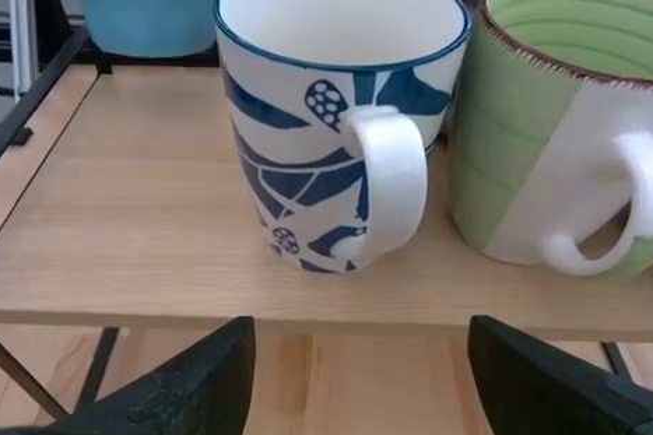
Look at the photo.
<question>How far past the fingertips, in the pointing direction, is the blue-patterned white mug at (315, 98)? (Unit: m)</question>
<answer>Estimated 0.045 m.</answer>
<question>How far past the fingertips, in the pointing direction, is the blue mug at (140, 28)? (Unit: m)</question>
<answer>Estimated 0.178 m.</answer>
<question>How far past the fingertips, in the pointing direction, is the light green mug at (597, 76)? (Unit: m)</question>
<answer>Estimated 0.049 m.</answer>
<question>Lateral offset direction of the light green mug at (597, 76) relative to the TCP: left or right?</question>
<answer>The light green mug at (597, 76)? right.</answer>
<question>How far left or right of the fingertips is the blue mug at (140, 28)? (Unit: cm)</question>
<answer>That's 11.2 cm left.</answer>
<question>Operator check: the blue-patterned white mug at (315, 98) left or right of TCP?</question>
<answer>The blue-patterned white mug at (315, 98)? left.</answer>
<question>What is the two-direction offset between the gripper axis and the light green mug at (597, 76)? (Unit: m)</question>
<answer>To line the gripper up with the light green mug at (597, 76) in its own frame, it should move 0.071 m right and 0.058 m up.</answer>
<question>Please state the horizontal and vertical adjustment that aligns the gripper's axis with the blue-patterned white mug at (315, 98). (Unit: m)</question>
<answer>The gripper should go 0.013 m left and 0.051 m up.</answer>
